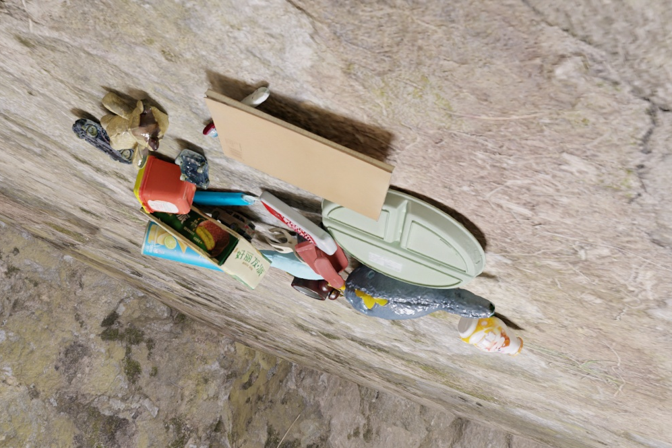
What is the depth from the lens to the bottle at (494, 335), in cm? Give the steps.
Edge pixels: (457, 330), (522, 340)
Physical size across the line of sight ≈ 11.1 cm
Size in pixels = √((522 - 457)² + (340 - 330)²) = 66 px
Focal length ≈ 620 px
Distance from the camera = focal length × physical size / size in pixels = 620 × 11.1 / 66 = 104.3 cm
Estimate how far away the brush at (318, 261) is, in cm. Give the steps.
Edge pixels: (298, 239), (344, 283)
Physical size across the line of sight ≈ 10.1 cm
Size in pixels = √((344 - 298)² + (283 - 239)²) = 64 px
Distance from the camera = focal length × physical size / size in pixels = 620 × 10.1 / 64 = 97.8 cm
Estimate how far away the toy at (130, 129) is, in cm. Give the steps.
Edge pixels: (101, 100), (165, 133)
Physical size across the line of sight ≈ 9.6 cm
Size in pixels = √((165 - 101)² + (133 - 100)²) = 72 px
Distance from the camera = focal length × physical size / size in pixels = 620 × 9.6 / 72 = 82.7 cm
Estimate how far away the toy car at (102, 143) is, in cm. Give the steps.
Edge pixels: (74, 121), (132, 158)
Physical size across the line of sight ≈ 10.5 cm
Size in pixels = √((132 - 74)² + (158 - 121)²) = 69 px
Distance from the camera = focal length × physical size / size in pixels = 620 × 10.5 / 69 = 94.3 cm
